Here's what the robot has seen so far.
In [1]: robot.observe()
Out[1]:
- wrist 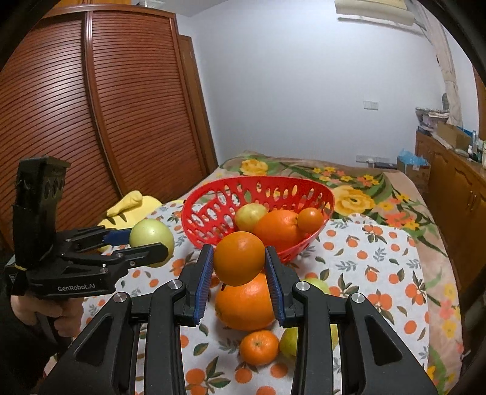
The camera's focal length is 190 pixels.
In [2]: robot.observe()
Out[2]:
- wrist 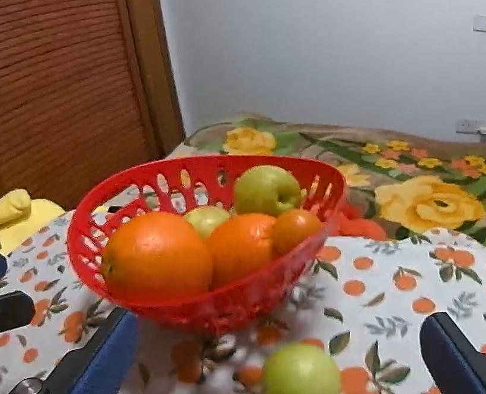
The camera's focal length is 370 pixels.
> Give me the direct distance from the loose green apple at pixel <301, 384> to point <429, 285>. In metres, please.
0.172 meters
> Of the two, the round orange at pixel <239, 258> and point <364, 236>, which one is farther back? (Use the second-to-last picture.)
point <364, 236>
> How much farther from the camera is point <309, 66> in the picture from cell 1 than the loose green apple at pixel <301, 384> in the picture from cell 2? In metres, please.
1.267 meters
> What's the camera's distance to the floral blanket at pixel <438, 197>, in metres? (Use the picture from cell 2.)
0.901 meters
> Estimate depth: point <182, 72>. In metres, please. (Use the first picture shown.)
1.075 meters
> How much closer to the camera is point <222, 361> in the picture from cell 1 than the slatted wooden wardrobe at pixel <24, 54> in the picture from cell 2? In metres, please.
0.705 meters
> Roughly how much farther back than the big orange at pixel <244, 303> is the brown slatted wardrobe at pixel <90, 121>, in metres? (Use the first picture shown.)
0.474 meters
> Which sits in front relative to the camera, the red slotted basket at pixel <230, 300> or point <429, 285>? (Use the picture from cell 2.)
the red slotted basket at pixel <230, 300>
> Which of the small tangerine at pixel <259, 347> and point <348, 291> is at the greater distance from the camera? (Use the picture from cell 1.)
point <348, 291>
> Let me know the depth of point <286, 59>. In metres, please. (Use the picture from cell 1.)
1.518 meters
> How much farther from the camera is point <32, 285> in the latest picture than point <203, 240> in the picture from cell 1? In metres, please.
0.104 meters
